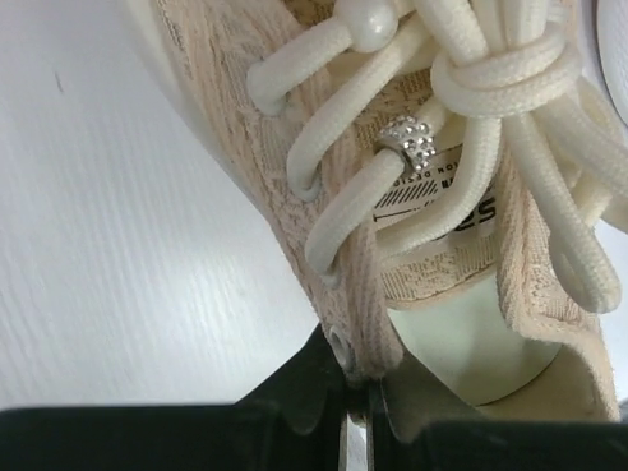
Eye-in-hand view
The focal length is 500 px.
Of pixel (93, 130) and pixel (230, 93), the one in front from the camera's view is pixel (230, 93).
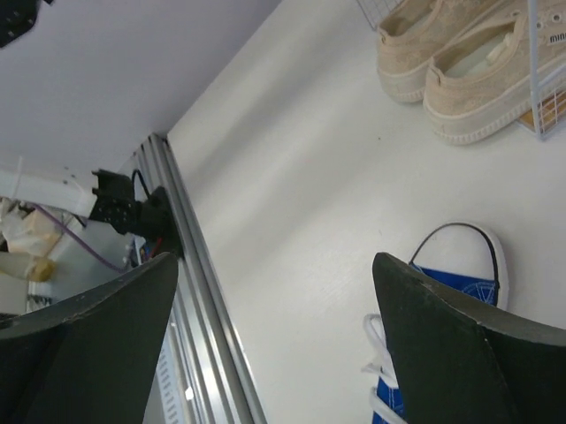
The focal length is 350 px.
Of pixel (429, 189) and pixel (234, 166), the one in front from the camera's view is pixel (429, 189).
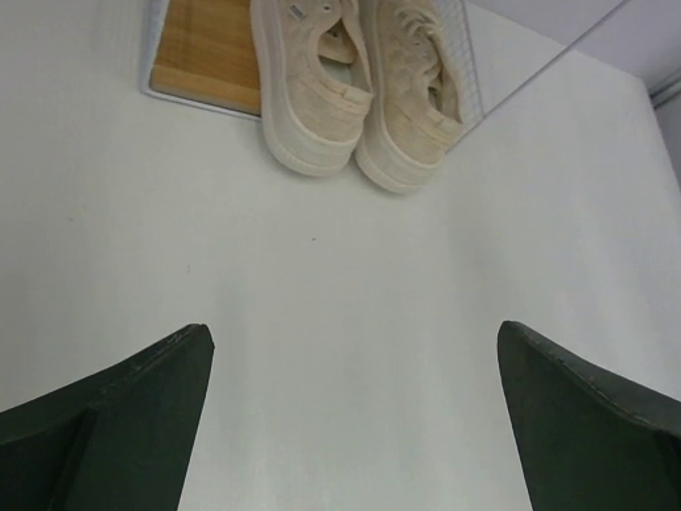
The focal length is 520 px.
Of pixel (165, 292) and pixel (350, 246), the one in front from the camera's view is pixel (165, 292).
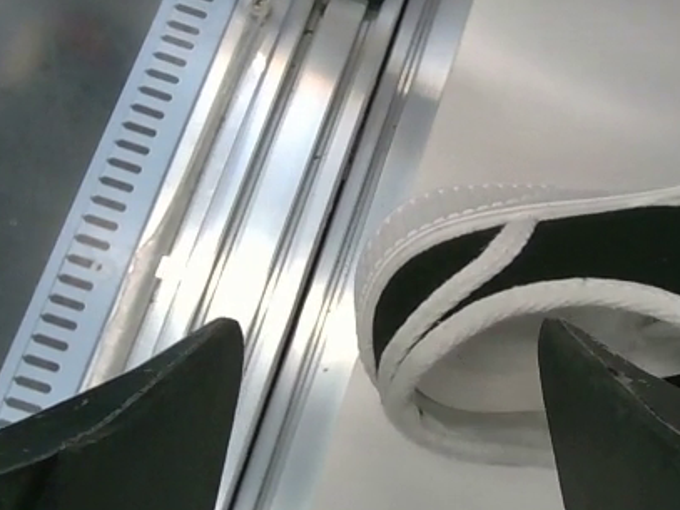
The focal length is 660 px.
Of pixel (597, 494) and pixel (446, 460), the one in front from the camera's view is pixel (597, 494).
